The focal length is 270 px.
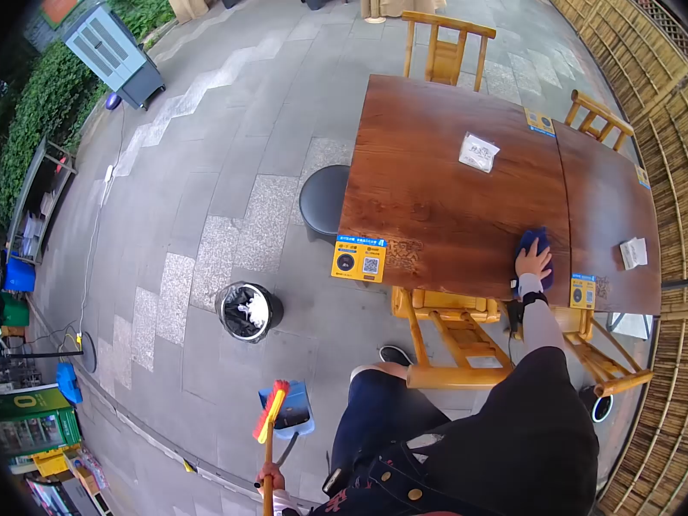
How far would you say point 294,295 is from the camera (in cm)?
141.7

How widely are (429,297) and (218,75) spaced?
2.574 metres

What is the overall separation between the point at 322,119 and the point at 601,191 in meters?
1.663

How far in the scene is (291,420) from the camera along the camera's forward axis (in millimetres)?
1055

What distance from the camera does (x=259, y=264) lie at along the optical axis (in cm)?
147.6

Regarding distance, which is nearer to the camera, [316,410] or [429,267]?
[429,267]

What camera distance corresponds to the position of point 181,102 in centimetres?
188.3

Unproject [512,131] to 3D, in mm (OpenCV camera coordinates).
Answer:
(552, -423, 672)

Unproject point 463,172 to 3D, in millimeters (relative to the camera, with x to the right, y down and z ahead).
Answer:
(328, -238, 655)

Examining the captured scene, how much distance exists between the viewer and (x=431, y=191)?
66.5cm

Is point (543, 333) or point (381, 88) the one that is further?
point (381, 88)

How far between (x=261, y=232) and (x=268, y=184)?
12.11 inches

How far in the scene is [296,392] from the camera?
107.7 centimetres

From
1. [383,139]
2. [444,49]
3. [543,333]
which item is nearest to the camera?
[543,333]

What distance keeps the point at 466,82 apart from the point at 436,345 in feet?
5.978

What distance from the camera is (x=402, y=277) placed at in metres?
0.639

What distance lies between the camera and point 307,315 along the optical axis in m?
1.394

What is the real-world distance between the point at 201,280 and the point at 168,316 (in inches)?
14.81

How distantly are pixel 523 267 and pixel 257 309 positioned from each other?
119.8 cm

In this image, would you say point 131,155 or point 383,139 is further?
point 131,155

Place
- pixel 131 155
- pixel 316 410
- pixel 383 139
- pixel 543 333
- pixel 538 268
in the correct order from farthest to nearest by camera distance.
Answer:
1. pixel 131 155
2. pixel 316 410
3. pixel 383 139
4. pixel 538 268
5. pixel 543 333

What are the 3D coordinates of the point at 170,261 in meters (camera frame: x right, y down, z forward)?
(-1.192, 0.021, 1.540)

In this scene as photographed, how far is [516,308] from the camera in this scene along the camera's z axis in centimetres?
49.0
